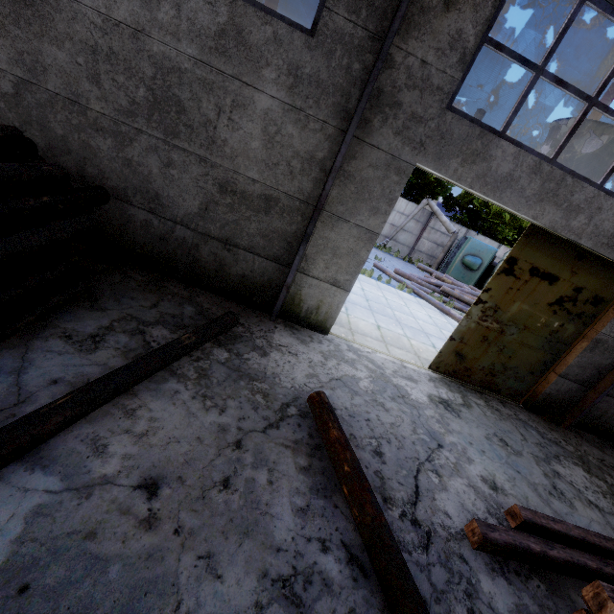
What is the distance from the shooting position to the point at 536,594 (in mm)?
3562

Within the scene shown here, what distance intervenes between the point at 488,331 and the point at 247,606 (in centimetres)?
695

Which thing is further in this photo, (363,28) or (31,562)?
(363,28)

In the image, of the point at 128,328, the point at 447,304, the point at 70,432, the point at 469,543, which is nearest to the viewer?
the point at 70,432

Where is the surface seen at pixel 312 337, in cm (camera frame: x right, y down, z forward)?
(12, 66, 673)

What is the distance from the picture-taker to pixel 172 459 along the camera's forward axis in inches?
127

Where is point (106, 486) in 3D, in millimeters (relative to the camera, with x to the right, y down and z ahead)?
(-1821, 1630, 2781)

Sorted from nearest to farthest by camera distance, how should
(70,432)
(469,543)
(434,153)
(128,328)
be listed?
(70,432)
(469,543)
(128,328)
(434,153)

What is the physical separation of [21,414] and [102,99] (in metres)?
5.06

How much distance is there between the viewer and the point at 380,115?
521cm

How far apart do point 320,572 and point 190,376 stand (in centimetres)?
274

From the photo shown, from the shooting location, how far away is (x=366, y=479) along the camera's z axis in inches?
142

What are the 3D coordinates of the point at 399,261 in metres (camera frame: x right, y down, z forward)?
(6.40, -3.15, 21.23)

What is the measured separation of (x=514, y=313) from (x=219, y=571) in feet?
24.0

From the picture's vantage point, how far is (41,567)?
2199 millimetres

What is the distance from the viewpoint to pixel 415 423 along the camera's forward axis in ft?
18.1

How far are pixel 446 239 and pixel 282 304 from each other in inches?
785

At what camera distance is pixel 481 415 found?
670cm

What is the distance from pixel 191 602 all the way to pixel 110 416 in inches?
76.3

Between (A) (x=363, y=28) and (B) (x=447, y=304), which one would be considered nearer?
(A) (x=363, y=28)

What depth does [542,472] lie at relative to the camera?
5766 millimetres

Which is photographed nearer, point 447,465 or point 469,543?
point 469,543

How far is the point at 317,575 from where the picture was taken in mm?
2844
